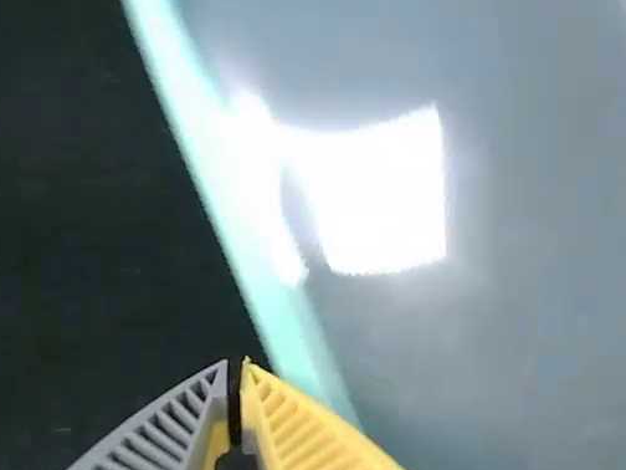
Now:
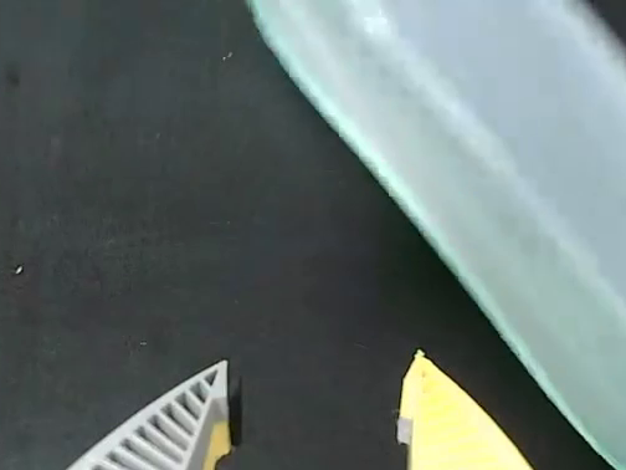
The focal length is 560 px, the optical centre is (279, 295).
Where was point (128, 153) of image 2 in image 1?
[17, 200]
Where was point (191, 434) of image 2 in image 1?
on the gripper
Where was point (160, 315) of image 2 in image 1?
[86, 384]
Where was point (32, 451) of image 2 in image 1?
out of view
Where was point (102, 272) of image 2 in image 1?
[11, 346]
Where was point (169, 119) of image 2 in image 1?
[58, 152]
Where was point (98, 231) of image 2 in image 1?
out of view
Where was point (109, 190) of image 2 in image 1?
[3, 248]
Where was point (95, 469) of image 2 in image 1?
on the gripper
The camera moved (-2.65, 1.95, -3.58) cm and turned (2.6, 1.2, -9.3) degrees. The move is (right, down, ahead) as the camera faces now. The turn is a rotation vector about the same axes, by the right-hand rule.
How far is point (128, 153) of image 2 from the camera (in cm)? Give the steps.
In image 1: (17, 200)
Lens distortion: small
Without the rotation = (17, 200) rotated by (-2.6, -1.2, 9.3) degrees = (22, 183)
Shift in x = 22 − 128 = -106 px
Pixels from centre = 22 − 279 = -257 px
Depth = (focal length × move right − pixels from centre × move ahead) / shift = (560 × (-2.65) − (-257) × (-3.58)) / (-106) = (-1484 − 920.06) / (-106) = -2404.06 / (-106) = 22.7 cm
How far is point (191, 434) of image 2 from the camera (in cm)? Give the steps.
In image 1: it moves with the camera, so can't triangulate
Estimated depth ≈ 10.7 cm
